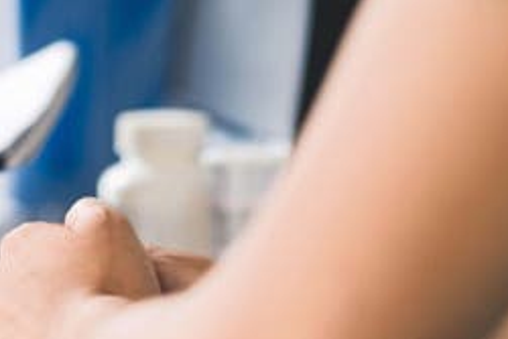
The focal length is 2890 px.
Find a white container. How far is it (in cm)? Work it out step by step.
Position in the image: (163, 179)
Endpoints: (145, 110), (181, 248)
Apparent size = sqrt((181 - 145)**2 + (248 - 110)**2) = 143 px
Actual size ~ 6.6 cm
Distance = focal length * actual size / apparent size = 2890 * 6.6 / 143 = 133.4 cm
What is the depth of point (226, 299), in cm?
95.5
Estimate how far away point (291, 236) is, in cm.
93.8
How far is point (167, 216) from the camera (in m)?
1.333
